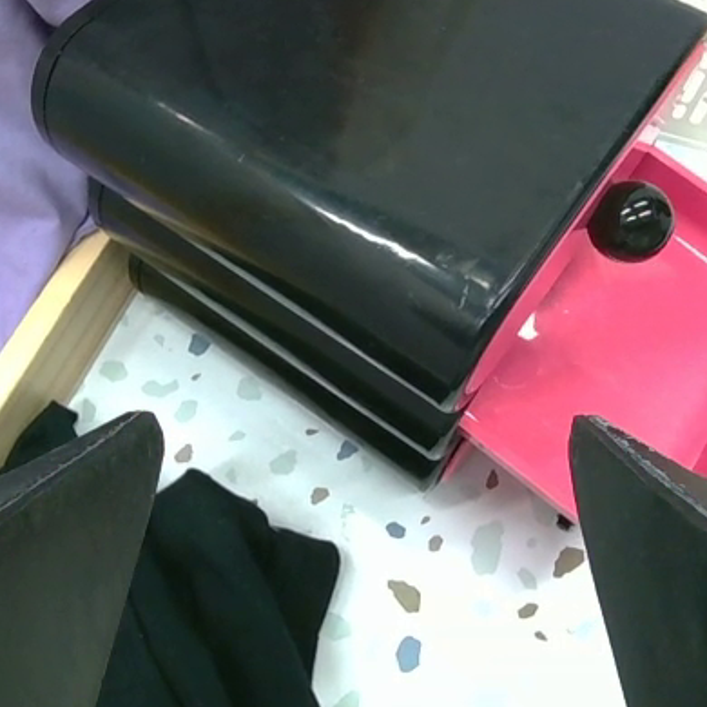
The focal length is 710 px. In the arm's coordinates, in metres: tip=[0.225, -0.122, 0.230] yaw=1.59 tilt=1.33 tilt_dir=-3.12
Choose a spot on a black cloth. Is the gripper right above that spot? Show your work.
Black cloth: pixel (213, 660)
Where the gripper would land: (378, 577)
Error right in the image ≈ -0.061 m
Error up in the image ≈ -0.039 m
Image right, in the arm's axes = (cos(yaw), sin(yaw)) = (cos(1.59), sin(1.59)) = (-0.019, 1.000)
Image up, in the arm's axes = (-sin(yaw), cos(yaw)) = (-1.000, -0.019)
Move = error right × image right + error up × image up = -0.061 × (-0.019, 1.000) + (-0.039) × (-1.000, -0.019) = (0.040, -0.060) m
New position = tip + move = (0.225, -0.122) + (0.040, -0.060) = (0.265, -0.182) m
Length of the move = √(0.040² + (-0.060)²) = 0.072 m
Lined up (within 0.02 m)? 0.072 ≥ 0.02, so no
